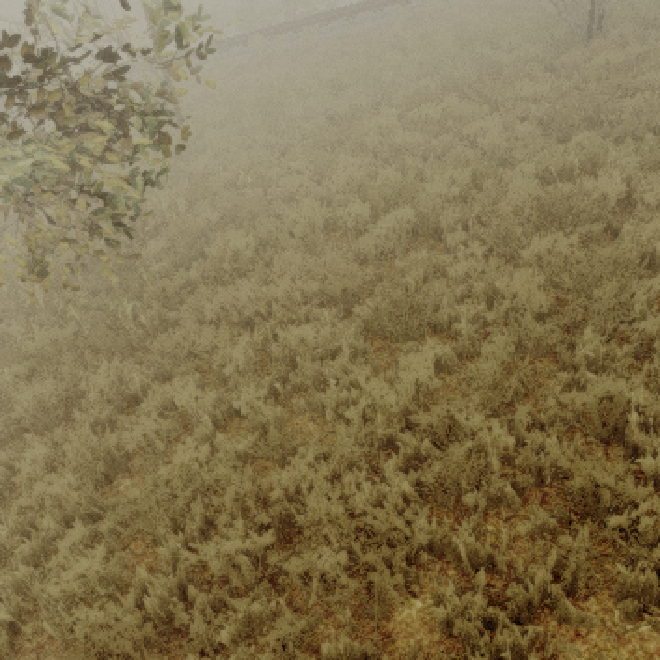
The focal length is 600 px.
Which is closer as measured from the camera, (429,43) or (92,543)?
(92,543)

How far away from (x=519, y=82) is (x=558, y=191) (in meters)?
6.52

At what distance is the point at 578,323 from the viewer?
5984 mm

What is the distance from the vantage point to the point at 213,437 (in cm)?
580

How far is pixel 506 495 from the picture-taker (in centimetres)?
450

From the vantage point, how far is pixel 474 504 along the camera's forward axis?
14.8ft

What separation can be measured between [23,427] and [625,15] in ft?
52.0

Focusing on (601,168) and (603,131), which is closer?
(601,168)

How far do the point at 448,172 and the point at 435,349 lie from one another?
3.89 m

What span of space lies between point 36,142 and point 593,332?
18.5 feet

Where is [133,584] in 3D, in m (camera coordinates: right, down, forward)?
(-1.46, 1.88, 4.16)

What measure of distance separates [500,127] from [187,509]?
26.7 ft

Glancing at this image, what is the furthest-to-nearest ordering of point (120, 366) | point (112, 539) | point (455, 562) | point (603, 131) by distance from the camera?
point (603, 131)
point (120, 366)
point (112, 539)
point (455, 562)

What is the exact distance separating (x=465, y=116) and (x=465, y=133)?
0.99 metres

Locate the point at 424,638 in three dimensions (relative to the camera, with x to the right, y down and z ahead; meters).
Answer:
(0.61, 2.04, 3.85)

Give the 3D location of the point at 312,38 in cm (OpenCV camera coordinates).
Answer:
(-72, -1019, 2194)

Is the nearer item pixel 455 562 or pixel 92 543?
pixel 455 562

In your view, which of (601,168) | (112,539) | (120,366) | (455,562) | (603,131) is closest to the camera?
(455,562)

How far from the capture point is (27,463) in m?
5.52

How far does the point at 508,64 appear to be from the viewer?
14384 millimetres

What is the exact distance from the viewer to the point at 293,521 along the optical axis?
434cm

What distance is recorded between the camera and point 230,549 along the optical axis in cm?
400

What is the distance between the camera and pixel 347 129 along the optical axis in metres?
12.9
